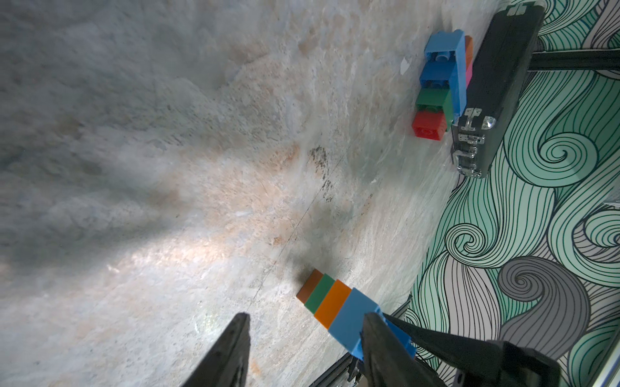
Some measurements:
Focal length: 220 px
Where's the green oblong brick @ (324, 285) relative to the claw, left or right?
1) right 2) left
1)
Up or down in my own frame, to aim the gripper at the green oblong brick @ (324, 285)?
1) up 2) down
2)
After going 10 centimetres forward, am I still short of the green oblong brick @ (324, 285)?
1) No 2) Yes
1)
